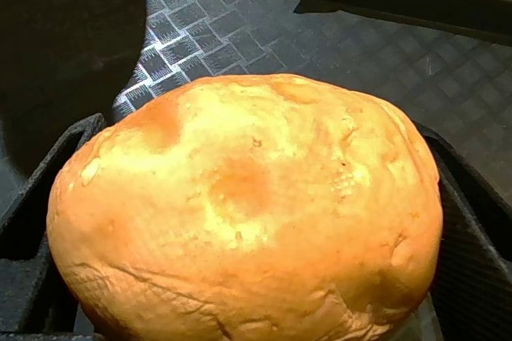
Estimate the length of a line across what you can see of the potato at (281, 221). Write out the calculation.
Real span ≈ 7.0 cm
Edges: (45, 228), (443, 217)
Apparent span = sqrt((443 - 45)^2 + (228 - 217)^2) = 398 px
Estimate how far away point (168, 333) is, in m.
0.063
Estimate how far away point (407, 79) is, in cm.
15.6
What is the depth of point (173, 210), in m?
0.064
